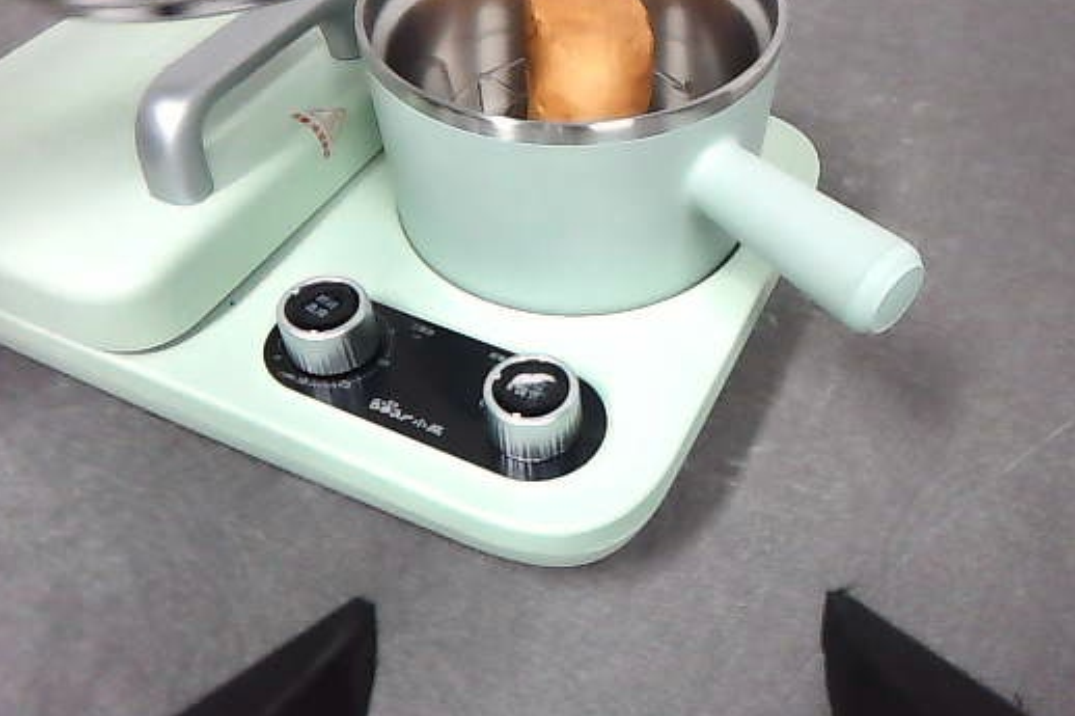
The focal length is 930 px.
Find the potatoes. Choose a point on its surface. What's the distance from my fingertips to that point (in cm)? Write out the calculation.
Where the fingertips would meet: pixel (605, 626), depth ≈ 12.3 cm
Potatoes: pixel (586, 36), depth ≈ 34.3 cm
Ahead = object depth - fingertip depth = 34.3 - 12.3 = 22.0 cm
Right of the fingertips ≈ -0.5 cm
Down from the fingertips ≈ -16.3 cm
Distance = √(ahead² + right² + down²) = √(22.0² + (-0.5)² + (-16.3)²) = 27.4 cm
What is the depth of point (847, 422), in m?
0.400
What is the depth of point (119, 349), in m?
0.345
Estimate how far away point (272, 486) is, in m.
0.378
